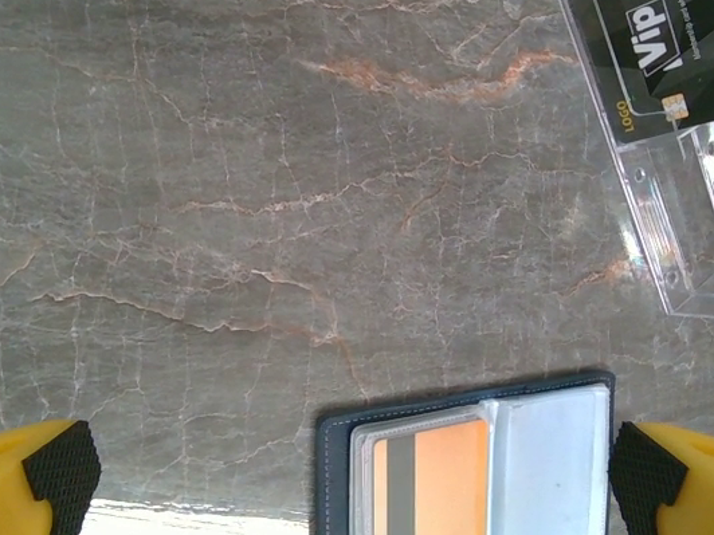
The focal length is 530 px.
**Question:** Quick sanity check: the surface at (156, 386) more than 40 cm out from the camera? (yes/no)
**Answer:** no

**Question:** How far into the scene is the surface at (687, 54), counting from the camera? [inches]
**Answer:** 8.7

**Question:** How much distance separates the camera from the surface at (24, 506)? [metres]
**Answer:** 0.075

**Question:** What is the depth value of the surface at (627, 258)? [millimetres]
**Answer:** 272

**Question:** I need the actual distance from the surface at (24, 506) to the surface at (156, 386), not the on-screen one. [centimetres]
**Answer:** 10.7

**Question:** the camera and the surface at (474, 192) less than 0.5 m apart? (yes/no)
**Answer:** yes

